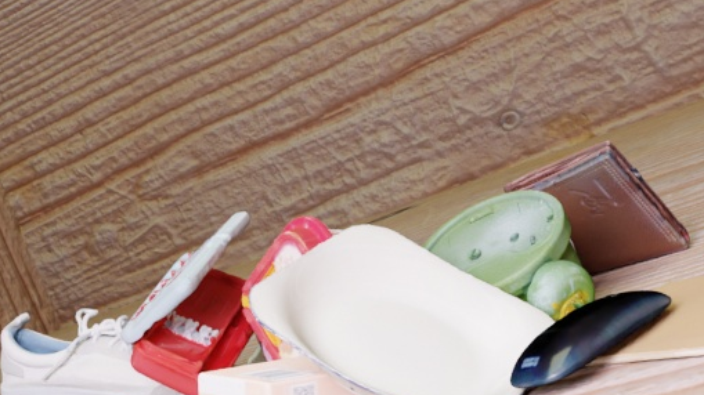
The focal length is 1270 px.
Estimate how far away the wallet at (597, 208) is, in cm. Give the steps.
Edges: (506, 187), (690, 242)
True size ~ 15.2 cm
Apparent size = sqrt((690 - 506)**2 + (242 - 187)**2) = 192 px
Distance from the camera = focal length * true size / apparent size = 1270 * 15.2 / 192 = 100.5 cm
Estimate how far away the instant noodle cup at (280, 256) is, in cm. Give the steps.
Edges: (317, 219), (264, 358)
True size ~ 12.2 cm
Apparent size = sqrt((317 - 264)**2 + (358 - 219)**2) = 149 px
Distance from the camera = focal length * true size / apparent size = 1270 * 12.2 / 149 = 104.0 cm
